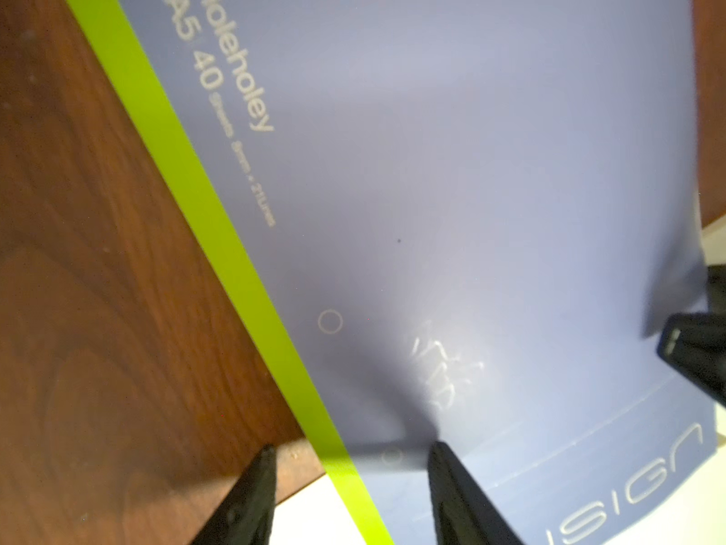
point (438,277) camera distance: 8.5 cm
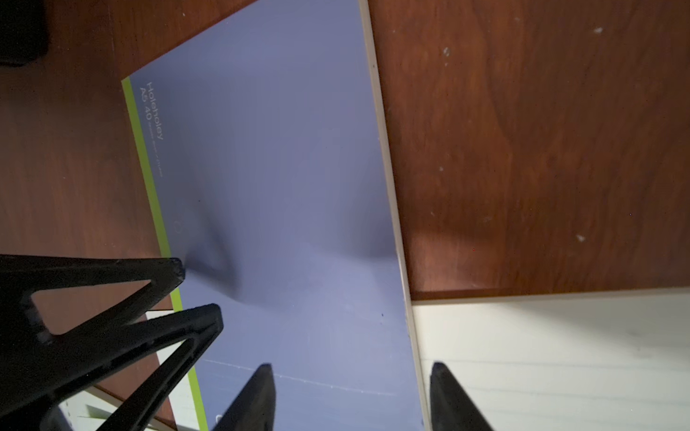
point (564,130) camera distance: 9.6 cm
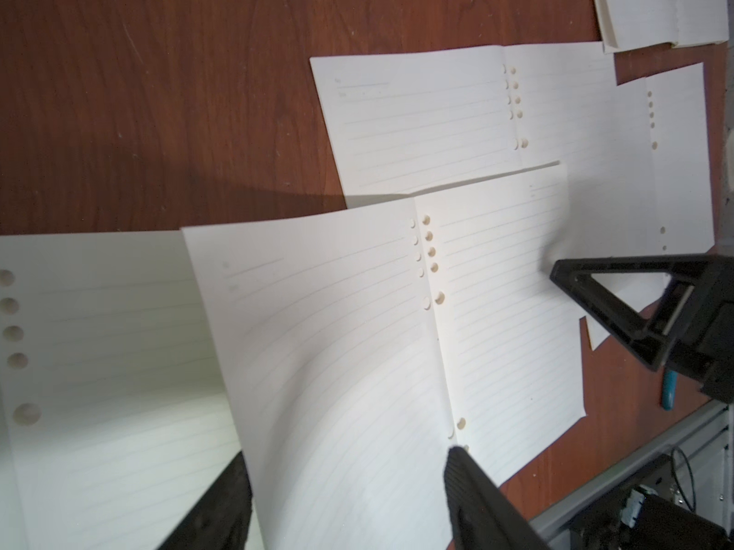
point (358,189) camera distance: 17.2 cm
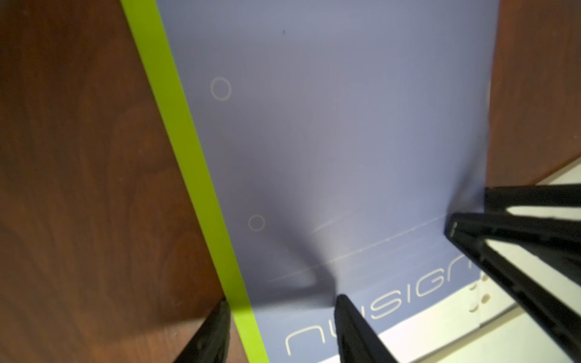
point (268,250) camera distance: 9.4 cm
